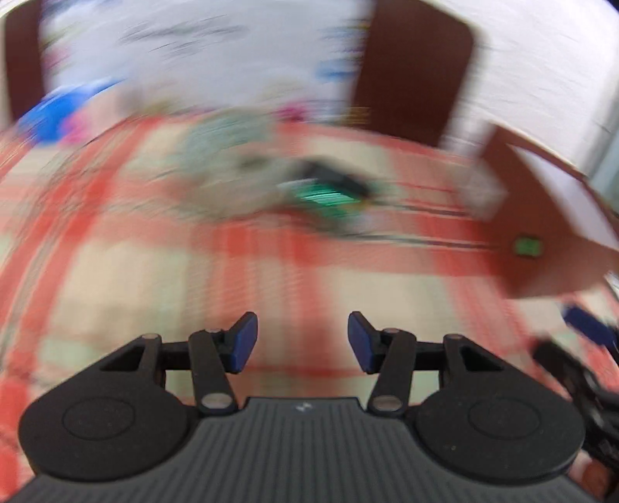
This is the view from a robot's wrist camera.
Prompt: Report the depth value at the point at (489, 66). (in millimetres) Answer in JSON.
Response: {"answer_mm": 347}

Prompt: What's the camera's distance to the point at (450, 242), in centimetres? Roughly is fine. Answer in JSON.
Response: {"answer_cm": 27}

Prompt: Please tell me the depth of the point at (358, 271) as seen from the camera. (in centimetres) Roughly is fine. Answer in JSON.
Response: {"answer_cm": 22}

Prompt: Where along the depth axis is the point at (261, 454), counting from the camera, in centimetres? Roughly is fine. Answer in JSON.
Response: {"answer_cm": 4}

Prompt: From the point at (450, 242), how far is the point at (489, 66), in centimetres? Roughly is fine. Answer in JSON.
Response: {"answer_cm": 37}

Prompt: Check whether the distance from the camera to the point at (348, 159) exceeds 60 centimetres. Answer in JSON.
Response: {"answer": false}

